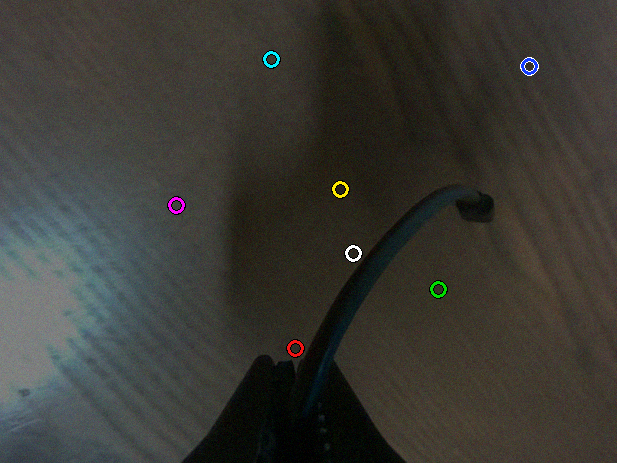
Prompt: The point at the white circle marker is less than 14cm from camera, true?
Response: No.

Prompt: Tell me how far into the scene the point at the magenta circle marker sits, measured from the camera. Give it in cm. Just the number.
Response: 16.8

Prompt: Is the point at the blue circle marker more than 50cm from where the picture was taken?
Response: No.

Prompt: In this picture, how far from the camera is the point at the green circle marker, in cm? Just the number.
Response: 20.6

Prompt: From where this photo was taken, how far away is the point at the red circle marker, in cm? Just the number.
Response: 18.8

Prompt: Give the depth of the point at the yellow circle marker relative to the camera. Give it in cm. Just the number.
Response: 18.7

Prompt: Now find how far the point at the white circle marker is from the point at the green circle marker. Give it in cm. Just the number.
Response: 4.9

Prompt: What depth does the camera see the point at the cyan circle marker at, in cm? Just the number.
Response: 17.2

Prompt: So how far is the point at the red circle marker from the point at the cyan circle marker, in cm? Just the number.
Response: 12.5

